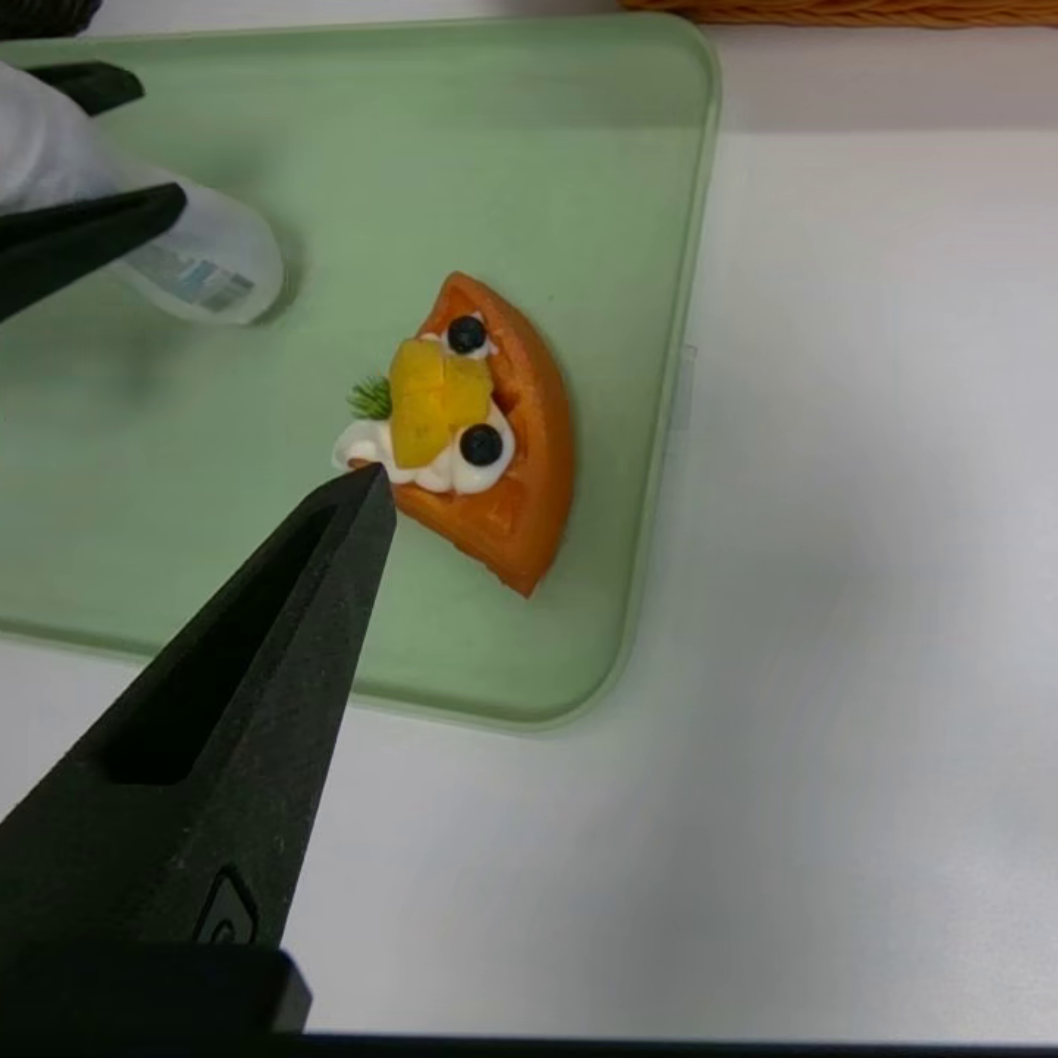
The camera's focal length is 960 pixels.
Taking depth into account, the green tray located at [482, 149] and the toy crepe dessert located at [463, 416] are 0.145 m apart.
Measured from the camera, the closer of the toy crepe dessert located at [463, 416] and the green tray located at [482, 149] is the toy crepe dessert.
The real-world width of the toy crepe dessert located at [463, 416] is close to 0.070 m.
